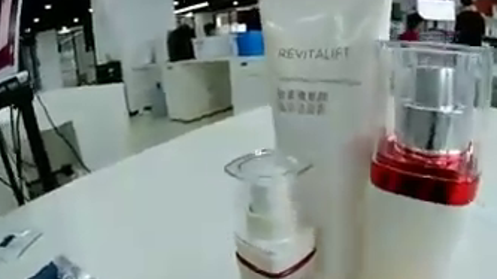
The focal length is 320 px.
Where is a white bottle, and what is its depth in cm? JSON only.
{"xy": [273, 240], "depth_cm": 12.2}
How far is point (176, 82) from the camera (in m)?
3.461
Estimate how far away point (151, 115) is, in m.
4.109
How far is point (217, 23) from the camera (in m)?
4.801
